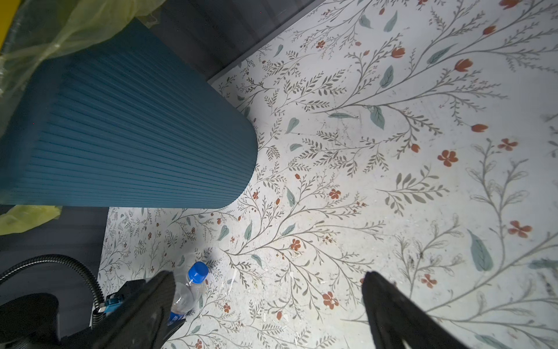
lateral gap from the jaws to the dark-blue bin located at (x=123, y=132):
left: 133 mm
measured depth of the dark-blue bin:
182 mm
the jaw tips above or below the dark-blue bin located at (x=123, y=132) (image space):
below
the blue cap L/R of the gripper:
left
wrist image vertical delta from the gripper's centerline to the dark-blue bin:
up: 35 mm
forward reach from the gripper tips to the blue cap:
165 mm
